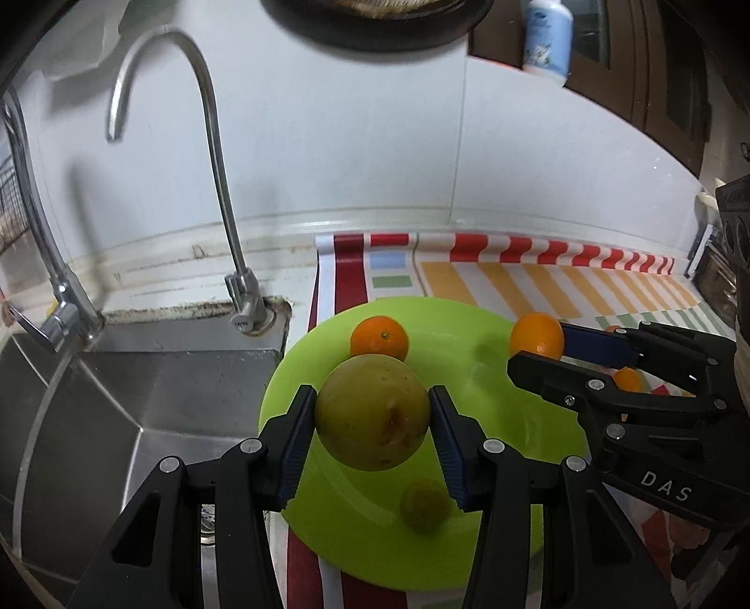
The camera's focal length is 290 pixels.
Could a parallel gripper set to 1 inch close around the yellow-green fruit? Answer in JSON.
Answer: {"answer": false}
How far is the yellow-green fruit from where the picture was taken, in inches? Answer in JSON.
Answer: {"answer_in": 3.7}
